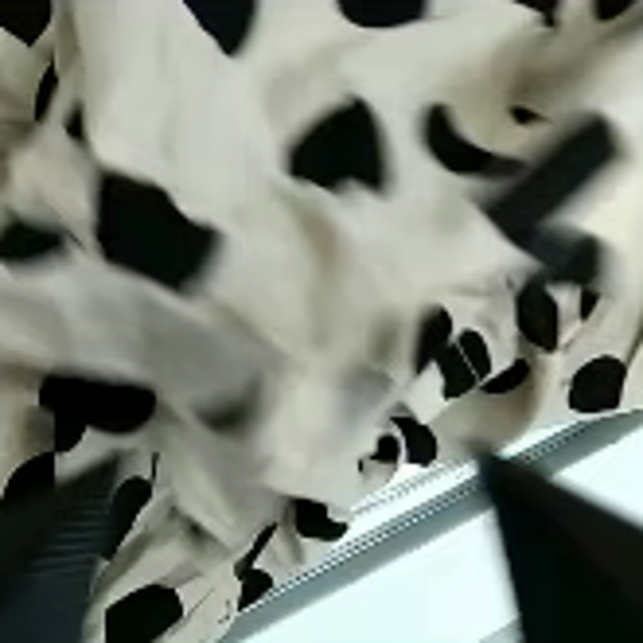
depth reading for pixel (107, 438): 27.1 centimeters.
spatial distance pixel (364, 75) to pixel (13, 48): 9.1 centimeters.
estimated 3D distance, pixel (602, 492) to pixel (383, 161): 21.8 centimeters.
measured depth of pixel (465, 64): 26.2 centimeters.
